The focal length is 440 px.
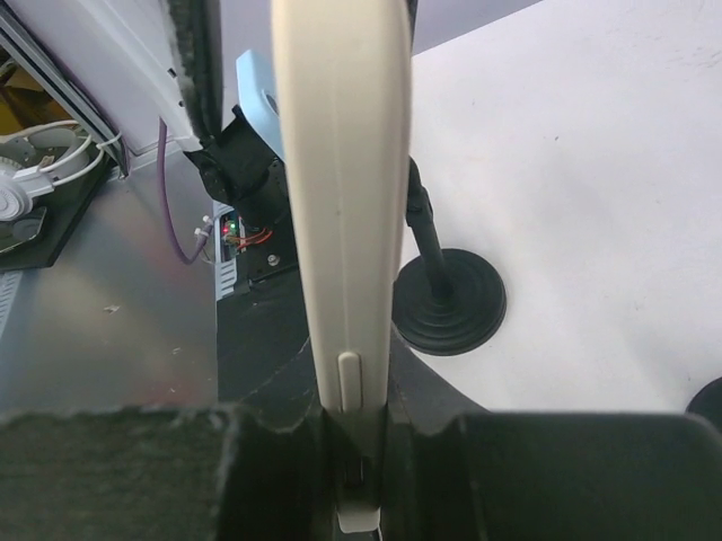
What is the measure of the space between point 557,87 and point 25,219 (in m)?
0.820

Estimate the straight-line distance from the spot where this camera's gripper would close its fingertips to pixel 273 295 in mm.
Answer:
350

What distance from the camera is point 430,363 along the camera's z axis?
395 mm

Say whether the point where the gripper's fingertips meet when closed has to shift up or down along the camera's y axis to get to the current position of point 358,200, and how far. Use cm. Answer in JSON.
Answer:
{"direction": "up", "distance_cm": 2.6}

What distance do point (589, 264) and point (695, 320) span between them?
9.1cm

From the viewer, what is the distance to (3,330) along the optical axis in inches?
24.06

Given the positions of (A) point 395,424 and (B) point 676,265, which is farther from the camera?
(B) point 676,265

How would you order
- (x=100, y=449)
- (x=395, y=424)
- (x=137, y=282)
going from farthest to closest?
(x=137, y=282) > (x=395, y=424) > (x=100, y=449)

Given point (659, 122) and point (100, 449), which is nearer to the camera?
point (100, 449)

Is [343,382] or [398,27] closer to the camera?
[398,27]

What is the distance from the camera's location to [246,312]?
0.484 metres

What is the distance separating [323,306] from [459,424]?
0.029 m

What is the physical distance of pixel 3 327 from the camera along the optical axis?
0.616m

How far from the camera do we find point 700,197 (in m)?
0.403

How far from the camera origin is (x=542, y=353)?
36.9cm

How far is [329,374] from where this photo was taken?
71mm

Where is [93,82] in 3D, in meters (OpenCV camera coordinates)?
(-0.418, -0.301, 0.676)

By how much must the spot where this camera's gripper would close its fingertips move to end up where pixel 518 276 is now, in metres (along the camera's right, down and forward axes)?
(0.149, -0.017, 0.266)

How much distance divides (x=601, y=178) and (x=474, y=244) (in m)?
0.147

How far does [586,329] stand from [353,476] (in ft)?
1.115

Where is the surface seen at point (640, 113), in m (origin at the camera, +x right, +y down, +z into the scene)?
(0.306, -0.180, 0.480)

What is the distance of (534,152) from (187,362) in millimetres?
449

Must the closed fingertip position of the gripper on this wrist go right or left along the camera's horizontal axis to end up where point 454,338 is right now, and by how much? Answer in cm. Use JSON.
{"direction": "right", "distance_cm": 8.3}

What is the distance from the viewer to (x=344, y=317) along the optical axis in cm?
6.3

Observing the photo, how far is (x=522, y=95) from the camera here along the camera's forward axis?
55.6 centimetres

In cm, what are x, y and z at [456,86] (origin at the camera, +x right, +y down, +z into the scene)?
(13.1, -26.5, 60.9)

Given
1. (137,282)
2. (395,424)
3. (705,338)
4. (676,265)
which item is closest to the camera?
(395,424)
